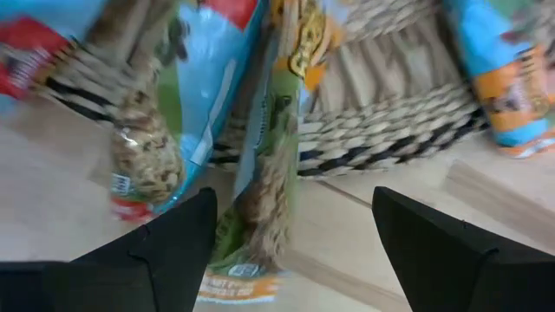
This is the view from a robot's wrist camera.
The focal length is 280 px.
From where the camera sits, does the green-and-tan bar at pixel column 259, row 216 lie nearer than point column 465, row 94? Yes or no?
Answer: yes
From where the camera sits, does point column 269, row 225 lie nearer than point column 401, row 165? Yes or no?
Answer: yes
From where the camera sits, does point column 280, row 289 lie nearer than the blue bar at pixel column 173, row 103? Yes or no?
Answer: no
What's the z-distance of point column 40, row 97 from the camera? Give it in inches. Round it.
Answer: Its depth is about 5 in.
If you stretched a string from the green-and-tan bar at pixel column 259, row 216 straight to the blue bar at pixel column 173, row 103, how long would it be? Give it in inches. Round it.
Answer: ~2 in
